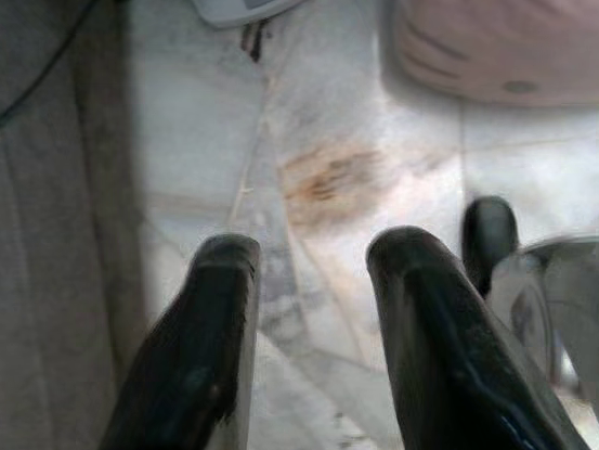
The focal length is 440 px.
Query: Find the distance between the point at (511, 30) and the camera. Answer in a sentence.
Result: Along the camera's viewing axis, the point at (511, 30) is 15 in out.
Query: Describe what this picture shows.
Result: A downward view past two black gripper fingers shows a pale marble floor with a brownish patch, a grey surface on the left, a pink object at the top right and a shiny metallic object at the lower right.
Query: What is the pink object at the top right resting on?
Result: The marble floor
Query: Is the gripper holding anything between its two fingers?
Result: No, there is nothing held between the two fingers.
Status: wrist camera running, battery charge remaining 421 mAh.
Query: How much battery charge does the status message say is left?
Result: The status message says 421 mAh is left.
